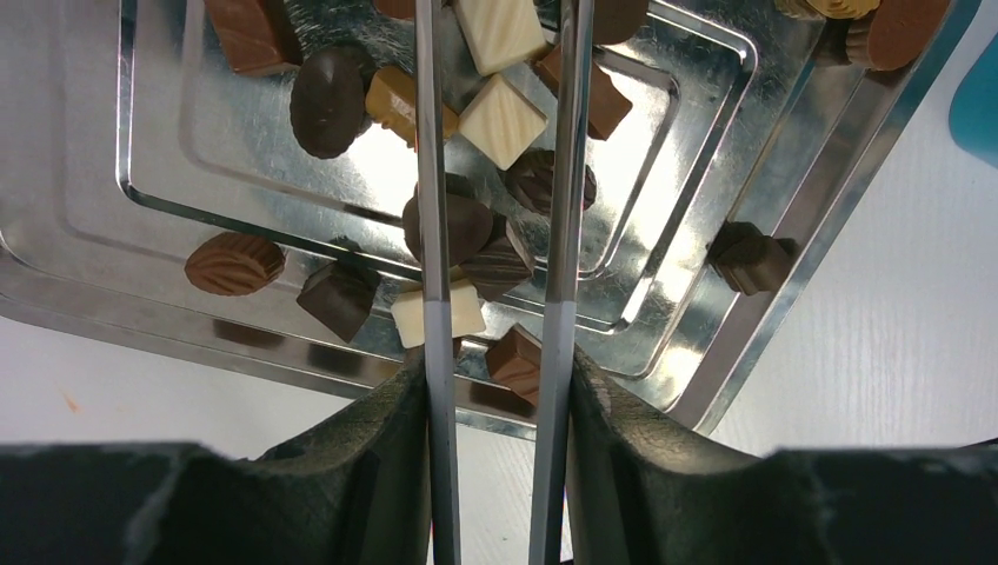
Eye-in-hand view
forward gap from fingertips along the gripper's pointing direction to the tray at column 753, row 138 (centimetres):
9.5
gap fingertips the chocolate at column 261, row 47 (centimetres):
12.6
the tray at column 753, row 138 offset from gripper (L/R) (centimetres; use signs: + is right):
+10.3
